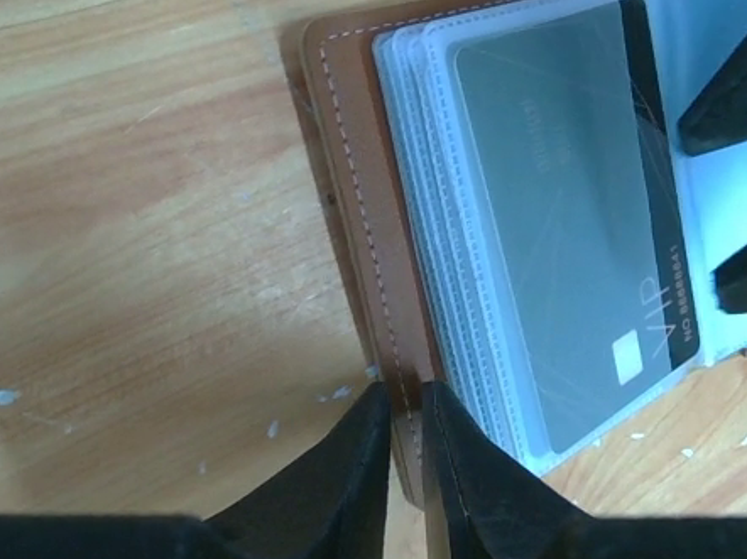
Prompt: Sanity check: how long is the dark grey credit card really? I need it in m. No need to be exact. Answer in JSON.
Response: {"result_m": 0.08}

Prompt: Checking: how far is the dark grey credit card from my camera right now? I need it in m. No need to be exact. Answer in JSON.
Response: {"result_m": 0.14}

